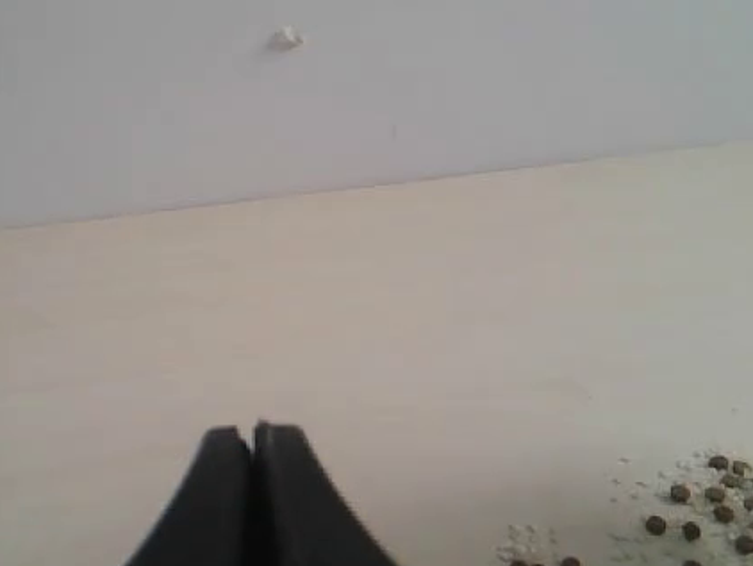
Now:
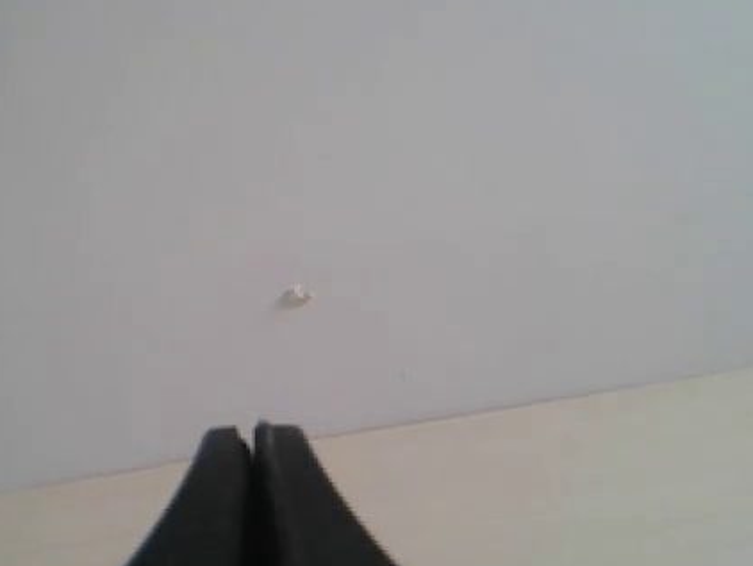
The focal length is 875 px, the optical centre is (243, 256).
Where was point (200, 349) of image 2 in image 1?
[182, 88]
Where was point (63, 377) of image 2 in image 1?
[32, 111]
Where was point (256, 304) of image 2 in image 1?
[245, 41]
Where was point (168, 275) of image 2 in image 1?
[148, 2]
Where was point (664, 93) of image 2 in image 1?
out of view
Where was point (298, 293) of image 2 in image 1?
[288, 36]
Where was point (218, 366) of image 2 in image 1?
[201, 109]
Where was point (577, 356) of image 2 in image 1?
[582, 114]
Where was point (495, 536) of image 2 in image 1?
[479, 291]
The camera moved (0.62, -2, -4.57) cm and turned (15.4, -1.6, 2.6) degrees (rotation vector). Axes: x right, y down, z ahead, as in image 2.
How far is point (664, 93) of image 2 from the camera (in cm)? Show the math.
Match in image 1: out of view, so can't triangulate
Estimated depth ≈ 70.8 cm
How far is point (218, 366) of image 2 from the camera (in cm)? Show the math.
Match in image 1: (201, 109)
Lens distortion: small
With the camera's turn undone = (201, 109) rotated by (-15.4, 1.6, -2.6) degrees = (225, 347)
Shift in y = 347 − 366 = -19 px
Pixels from centre = 347 − 256 = 91 px
Depth = (focal length × move down − pixels from centre × move ahead) ÷ shift = (875 × (-2) − 91 × (-4.57)) ÷ (-19) = (-1750 − (-415.87)) ÷ (-19) = -1334.13 ÷ (-19) = 70.2 cm
